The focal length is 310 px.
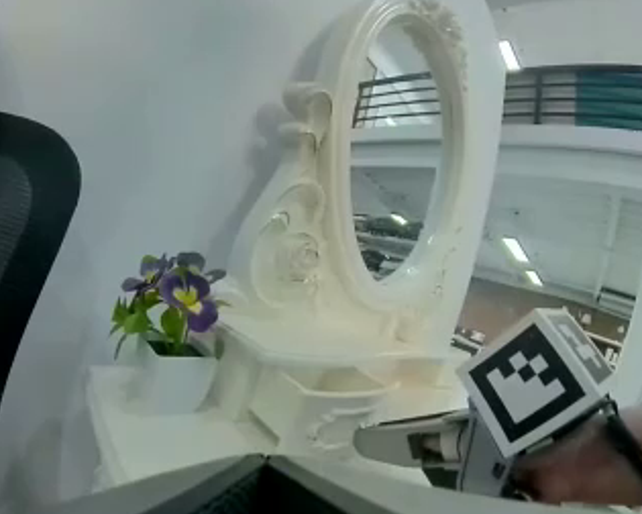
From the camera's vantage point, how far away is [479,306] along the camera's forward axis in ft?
18.726

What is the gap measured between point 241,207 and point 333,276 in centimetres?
18.3

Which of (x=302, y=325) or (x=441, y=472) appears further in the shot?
(x=302, y=325)

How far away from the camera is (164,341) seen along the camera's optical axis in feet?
0.819

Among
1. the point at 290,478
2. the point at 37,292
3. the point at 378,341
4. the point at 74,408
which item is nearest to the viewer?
the point at 290,478

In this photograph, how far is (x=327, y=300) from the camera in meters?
0.503

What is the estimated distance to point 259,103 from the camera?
44.5 cm

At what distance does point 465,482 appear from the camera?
165 millimetres

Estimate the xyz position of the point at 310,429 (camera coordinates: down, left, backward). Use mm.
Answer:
(145, 5, -236)

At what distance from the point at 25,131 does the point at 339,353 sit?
390 mm

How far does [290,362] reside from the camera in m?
0.277

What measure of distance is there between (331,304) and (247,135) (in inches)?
11.72

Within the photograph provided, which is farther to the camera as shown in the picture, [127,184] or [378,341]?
[378,341]

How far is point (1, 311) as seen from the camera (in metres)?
0.156

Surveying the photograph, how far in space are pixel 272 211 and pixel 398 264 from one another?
17.89 inches

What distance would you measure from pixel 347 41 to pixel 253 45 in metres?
0.140

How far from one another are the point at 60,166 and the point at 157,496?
0.270 metres

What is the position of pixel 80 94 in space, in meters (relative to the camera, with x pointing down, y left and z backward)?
(-0.202, 0.267, -0.276)

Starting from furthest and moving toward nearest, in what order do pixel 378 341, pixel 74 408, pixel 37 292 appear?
pixel 378 341 → pixel 74 408 → pixel 37 292

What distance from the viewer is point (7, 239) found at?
168 mm

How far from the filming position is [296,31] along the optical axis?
1.535ft

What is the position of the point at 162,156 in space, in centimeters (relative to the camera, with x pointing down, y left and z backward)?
(-13.6, 19.9, -35.7)

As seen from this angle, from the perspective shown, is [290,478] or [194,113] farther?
[194,113]
